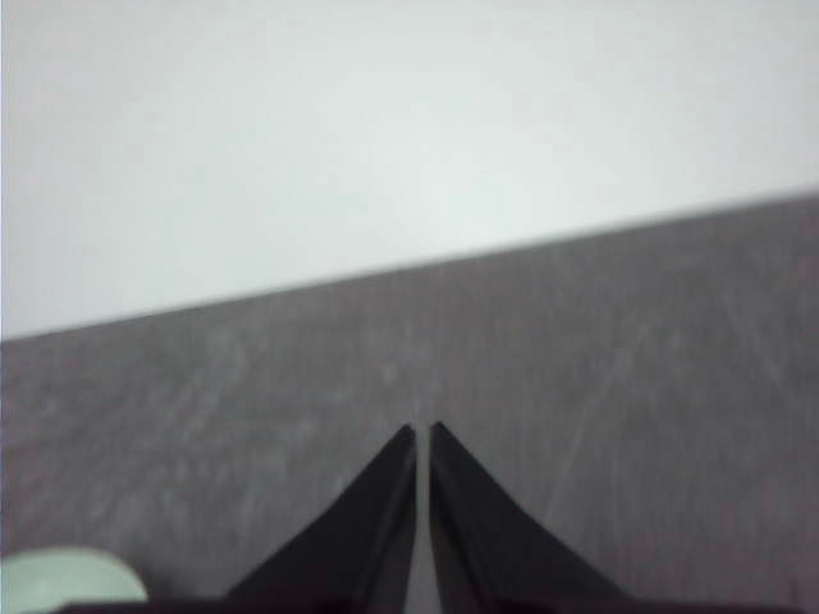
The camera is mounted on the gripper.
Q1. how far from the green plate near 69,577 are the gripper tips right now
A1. 293 millimeters

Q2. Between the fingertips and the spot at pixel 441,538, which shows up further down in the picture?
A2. the spot at pixel 441,538

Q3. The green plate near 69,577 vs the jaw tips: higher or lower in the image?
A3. lower

